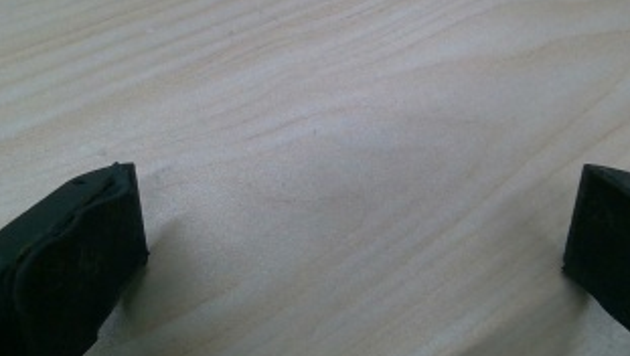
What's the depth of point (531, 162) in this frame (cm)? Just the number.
10.9
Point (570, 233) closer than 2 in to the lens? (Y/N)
N
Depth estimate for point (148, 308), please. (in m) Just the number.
0.096
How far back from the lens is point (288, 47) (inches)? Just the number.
4.9
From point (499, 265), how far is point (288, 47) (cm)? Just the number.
7.9
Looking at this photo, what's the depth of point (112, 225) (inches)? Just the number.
3.0
